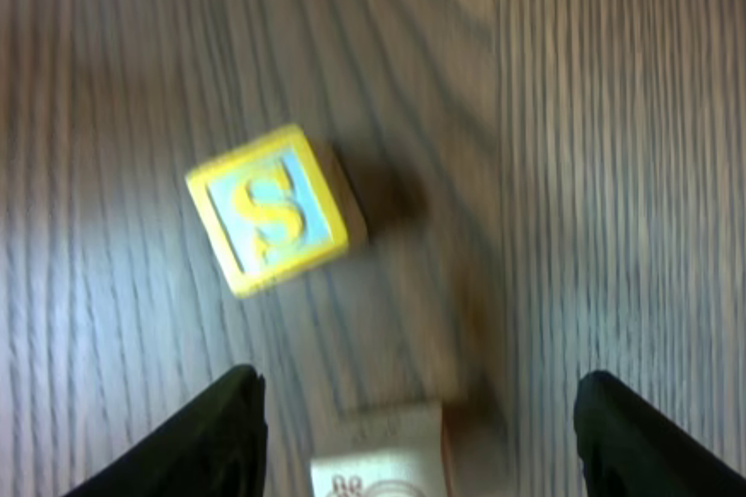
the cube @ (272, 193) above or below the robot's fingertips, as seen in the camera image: Above
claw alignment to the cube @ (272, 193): Left: 3.7 centimetres, up: 2.0 centimetres
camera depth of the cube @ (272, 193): 12.4 centimetres
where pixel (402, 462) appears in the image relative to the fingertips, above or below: Below
